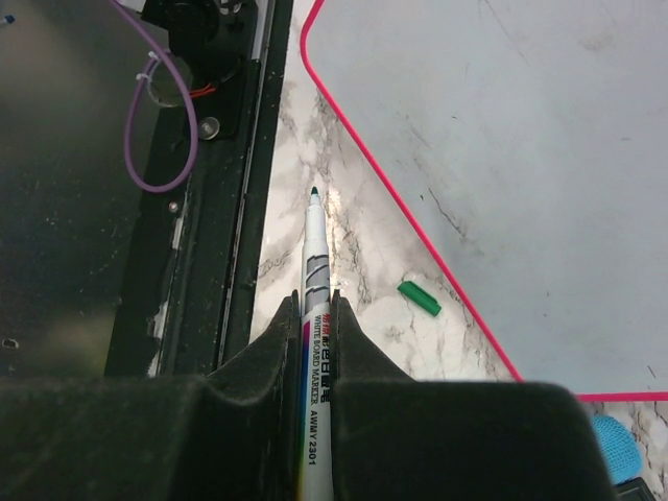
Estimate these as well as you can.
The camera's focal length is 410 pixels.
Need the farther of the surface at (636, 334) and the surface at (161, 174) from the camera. surface at (161, 174)
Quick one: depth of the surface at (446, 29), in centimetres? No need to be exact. 24
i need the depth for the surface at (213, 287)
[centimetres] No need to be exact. 43
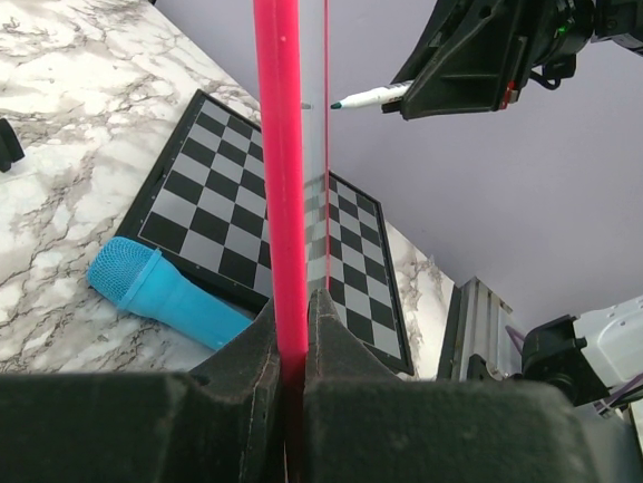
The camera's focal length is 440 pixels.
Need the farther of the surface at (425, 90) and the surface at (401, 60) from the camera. surface at (401, 60)
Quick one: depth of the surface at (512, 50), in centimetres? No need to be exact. 29
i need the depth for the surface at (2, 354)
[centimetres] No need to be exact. 26
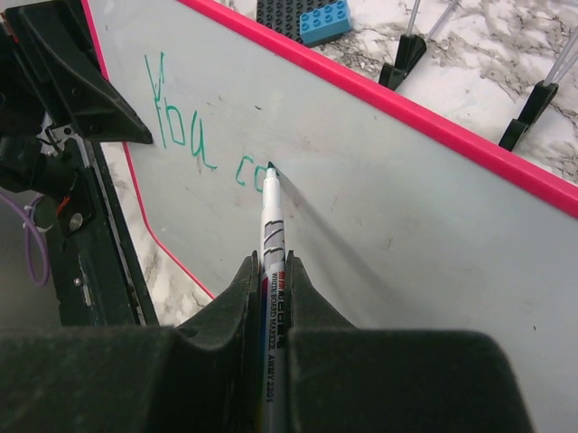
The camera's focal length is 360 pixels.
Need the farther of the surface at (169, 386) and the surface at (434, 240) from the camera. surface at (434, 240)
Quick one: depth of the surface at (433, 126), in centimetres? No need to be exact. 12
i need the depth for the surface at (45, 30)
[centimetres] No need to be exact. 25
